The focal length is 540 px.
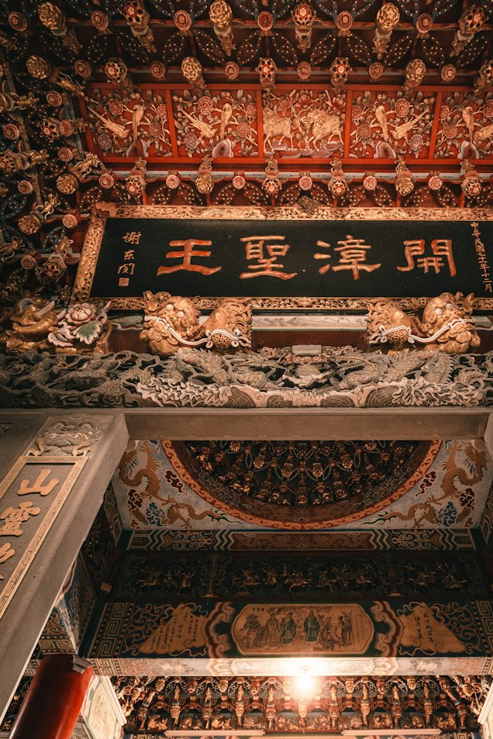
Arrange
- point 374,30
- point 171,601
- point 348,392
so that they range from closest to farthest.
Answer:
1. point 348,392
2. point 374,30
3. point 171,601

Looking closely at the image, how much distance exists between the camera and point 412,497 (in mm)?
5580

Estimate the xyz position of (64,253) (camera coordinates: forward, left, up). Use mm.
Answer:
(4952, 1506, 938)

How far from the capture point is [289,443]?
5.63m

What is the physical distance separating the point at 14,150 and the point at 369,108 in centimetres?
289

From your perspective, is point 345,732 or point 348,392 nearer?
point 348,392

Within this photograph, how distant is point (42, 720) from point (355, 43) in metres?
6.18

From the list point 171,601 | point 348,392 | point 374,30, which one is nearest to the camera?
point 348,392

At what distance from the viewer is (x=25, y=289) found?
16.2ft

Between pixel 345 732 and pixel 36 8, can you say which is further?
pixel 345 732

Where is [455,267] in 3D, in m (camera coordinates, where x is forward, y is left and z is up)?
(4.59, -1.77, 0.84)

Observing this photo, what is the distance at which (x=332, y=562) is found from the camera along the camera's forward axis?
18.4 ft

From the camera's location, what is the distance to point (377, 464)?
5.58m

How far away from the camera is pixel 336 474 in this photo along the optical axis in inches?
225

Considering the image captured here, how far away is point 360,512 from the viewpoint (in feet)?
18.4

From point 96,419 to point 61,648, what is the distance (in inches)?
108

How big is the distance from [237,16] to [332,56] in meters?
0.77

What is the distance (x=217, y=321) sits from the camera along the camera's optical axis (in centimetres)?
437

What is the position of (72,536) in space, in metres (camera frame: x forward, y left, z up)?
(2.96, 0.93, -0.92)

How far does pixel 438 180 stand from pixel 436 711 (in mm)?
5809

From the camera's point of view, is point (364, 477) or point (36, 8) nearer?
point (36, 8)

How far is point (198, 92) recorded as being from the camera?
189 inches

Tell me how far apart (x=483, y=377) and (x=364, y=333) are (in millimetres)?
1004
